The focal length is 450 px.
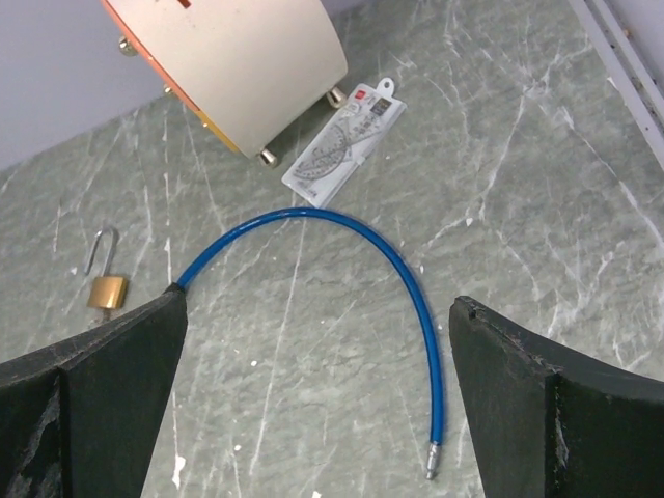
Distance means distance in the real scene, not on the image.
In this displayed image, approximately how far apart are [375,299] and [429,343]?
8.1cm

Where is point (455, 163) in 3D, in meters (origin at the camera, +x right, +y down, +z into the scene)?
(0.147, -0.101, 0.532)

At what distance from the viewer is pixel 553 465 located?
7.8 cm

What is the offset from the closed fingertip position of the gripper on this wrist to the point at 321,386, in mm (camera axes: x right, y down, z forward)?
(-7, 135, 354)

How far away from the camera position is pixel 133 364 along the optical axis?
0.361 ft

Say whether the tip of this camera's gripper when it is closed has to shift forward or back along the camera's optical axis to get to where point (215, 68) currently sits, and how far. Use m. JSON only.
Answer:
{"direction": "forward", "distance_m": 0.293}

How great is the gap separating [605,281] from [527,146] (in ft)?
0.56

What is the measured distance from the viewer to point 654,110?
1.553 ft

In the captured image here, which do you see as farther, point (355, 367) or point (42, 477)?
point (355, 367)

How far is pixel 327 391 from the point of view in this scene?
499 millimetres

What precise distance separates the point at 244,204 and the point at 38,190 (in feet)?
1.45

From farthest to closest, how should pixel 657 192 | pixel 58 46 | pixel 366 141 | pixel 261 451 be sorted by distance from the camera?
1. pixel 58 46
2. pixel 366 141
3. pixel 261 451
4. pixel 657 192

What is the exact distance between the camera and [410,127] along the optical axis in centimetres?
57.0

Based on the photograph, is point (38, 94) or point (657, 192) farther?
point (38, 94)

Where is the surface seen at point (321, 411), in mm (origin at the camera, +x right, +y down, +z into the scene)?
(-12, 178, 494)

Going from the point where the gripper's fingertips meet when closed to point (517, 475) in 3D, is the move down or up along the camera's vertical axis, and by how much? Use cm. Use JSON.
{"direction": "down", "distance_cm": 3.0}

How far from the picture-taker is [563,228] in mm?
466

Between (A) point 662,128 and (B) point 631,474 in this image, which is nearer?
(B) point 631,474

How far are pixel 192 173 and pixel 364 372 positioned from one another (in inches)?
15.62

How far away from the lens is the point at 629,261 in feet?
1.43

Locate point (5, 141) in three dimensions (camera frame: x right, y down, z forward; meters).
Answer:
(-0.590, -0.194, 0.809)

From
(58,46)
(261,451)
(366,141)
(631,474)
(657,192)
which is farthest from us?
(58,46)

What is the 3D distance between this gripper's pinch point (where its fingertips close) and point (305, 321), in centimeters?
39.3

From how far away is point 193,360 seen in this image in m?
0.57

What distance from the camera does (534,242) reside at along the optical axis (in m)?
0.47

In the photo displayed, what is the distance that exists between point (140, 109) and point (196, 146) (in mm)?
164

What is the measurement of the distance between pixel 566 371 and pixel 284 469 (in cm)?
47.3
